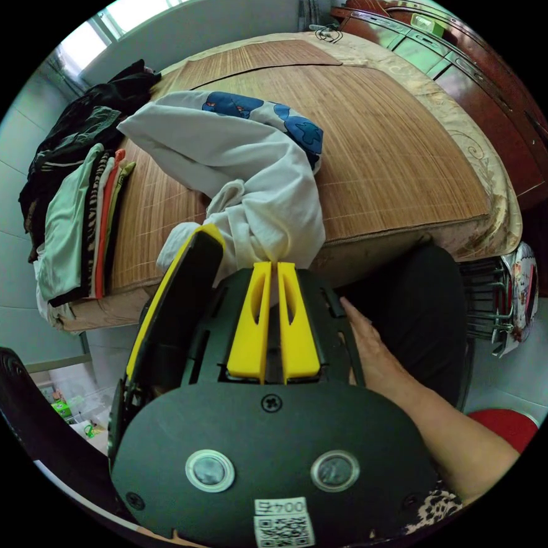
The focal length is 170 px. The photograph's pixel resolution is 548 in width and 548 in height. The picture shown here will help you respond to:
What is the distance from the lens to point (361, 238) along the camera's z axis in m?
0.26

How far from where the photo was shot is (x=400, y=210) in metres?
0.26

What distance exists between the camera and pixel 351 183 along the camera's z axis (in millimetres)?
279

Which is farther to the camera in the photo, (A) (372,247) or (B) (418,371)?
(A) (372,247)

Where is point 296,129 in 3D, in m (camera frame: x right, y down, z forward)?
(0.035, -0.229, 0.217)

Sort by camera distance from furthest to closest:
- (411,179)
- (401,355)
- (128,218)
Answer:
(128,218) → (411,179) → (401,355)

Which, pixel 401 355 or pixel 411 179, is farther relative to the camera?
pixel 411 179

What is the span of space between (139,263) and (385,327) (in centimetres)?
52.3

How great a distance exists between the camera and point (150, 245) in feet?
1.04

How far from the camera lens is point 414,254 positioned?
0.886 feet

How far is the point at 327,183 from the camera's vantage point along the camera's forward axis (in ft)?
0.93

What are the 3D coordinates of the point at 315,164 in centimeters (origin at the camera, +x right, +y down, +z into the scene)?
(7.1, -18.9, 25.9)

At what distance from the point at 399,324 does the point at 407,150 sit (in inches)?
15.87

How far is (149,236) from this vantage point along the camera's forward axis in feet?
1.05

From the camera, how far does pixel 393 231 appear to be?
0.26 metres

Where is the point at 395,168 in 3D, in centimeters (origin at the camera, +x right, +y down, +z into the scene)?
(26.1, -22.6, 27.4)

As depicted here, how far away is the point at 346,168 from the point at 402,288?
0.835 feet

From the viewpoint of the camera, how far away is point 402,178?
269mm

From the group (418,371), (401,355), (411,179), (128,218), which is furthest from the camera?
(128,218)

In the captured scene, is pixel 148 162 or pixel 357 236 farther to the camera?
pixel 148 162

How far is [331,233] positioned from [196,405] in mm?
278

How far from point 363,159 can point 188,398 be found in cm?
42.6

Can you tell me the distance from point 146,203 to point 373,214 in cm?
50.3
